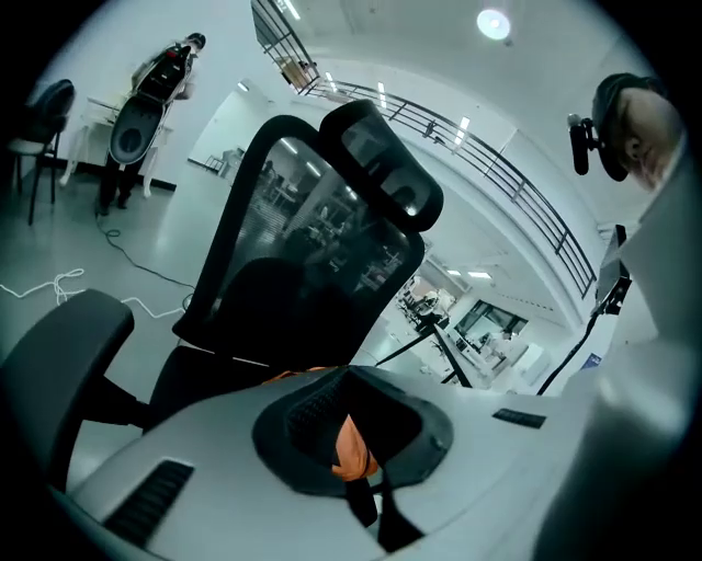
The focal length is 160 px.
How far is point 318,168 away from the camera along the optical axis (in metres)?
0.314

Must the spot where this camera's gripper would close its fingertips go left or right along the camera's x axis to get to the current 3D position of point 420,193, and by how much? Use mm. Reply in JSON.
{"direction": "right", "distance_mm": 171}

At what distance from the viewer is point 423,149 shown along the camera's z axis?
6.604ft

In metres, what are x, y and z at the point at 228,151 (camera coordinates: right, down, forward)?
(-3.325, -3.544, 3.208)

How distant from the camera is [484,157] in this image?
196.7 cm

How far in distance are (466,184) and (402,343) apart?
2860mm

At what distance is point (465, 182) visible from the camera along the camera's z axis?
195.6cm

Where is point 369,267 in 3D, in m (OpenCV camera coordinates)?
(0.049, -0.036, 0.444)

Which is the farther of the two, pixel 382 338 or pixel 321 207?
pixel 382 338

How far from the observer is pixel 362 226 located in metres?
0.406

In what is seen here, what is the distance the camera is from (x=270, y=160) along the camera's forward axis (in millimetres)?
259

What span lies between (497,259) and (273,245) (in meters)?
4.183

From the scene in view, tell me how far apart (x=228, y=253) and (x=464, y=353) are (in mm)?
1376

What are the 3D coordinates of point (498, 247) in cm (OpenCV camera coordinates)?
(280.6, -65.5, 251.0)

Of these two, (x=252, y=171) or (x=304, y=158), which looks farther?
(x=304, y=158)

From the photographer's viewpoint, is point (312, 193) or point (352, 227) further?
point (352, 227)

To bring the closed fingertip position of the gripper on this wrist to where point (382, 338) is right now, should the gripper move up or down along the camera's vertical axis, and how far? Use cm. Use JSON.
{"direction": "down", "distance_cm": 85.6}

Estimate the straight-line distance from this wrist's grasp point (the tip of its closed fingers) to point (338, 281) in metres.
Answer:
0.312

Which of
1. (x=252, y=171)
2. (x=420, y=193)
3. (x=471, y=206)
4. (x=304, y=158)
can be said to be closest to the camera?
(x=252, y=171)

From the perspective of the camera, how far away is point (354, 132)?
0.271 m

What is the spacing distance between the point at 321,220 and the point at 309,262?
98 mm

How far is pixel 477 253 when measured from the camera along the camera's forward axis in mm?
3413

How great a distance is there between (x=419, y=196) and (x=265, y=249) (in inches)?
15.20

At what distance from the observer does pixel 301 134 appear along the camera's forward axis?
0.871ft

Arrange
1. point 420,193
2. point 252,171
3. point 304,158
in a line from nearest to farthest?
point 252,171
point 304,158
point 420,193

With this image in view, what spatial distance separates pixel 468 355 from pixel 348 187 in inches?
50.86

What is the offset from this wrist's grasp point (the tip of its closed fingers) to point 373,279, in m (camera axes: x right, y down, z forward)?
(0.055, -0.057, 0.348)
